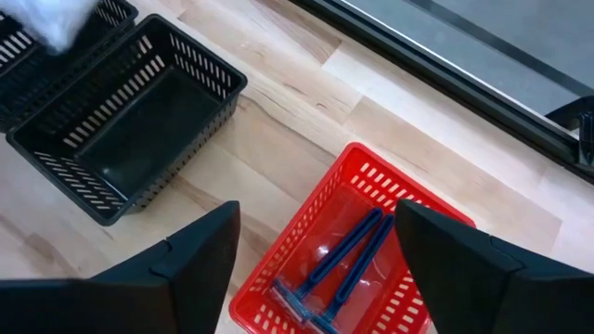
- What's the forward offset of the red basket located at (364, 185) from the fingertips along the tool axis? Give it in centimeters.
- 14.7 centimetres
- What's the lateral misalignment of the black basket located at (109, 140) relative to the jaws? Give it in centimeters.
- left 18.4 centimetres
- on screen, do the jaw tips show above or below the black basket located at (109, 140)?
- below
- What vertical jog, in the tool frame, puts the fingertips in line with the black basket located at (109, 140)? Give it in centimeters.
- down 2.1 centimetres
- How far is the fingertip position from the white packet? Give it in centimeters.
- 29.2 centimetres
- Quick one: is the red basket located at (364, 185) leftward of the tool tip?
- no
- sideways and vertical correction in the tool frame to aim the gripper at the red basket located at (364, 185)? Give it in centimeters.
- right 4.9 centimetres; down 5.3 centimetres
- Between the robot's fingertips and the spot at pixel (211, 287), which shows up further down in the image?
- the spot at pixel (211, 287)
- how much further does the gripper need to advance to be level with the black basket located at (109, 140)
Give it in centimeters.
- 17.5 centimetres
